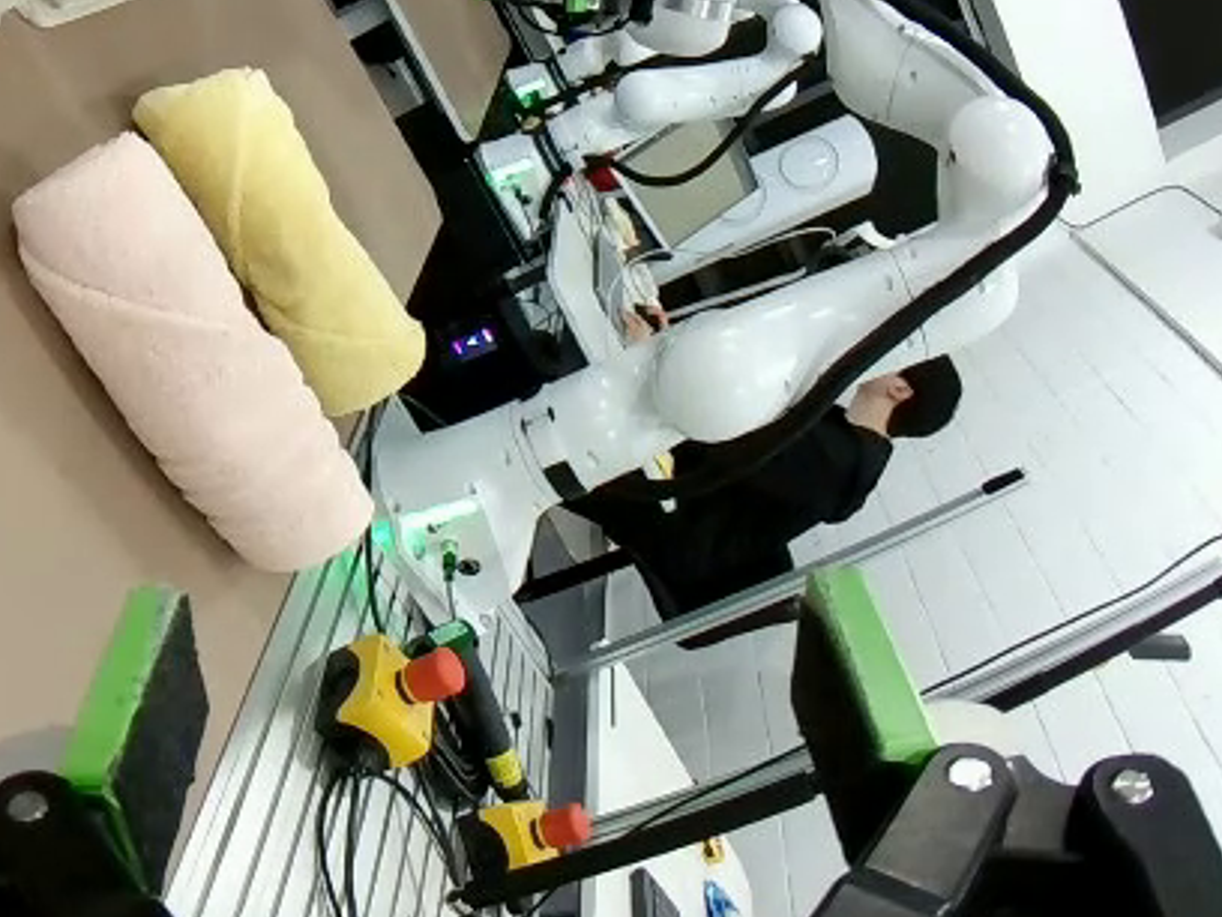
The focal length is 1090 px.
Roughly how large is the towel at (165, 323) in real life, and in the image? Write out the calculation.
True size ≈ 21.1 cm
Edges: (62, 168), (323, 560)
Size in the image = √((323 - 62)² + (560 - 168)²) = 471 px
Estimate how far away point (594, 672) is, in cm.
128.2
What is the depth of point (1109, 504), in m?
2.993
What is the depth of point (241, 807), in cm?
63.7
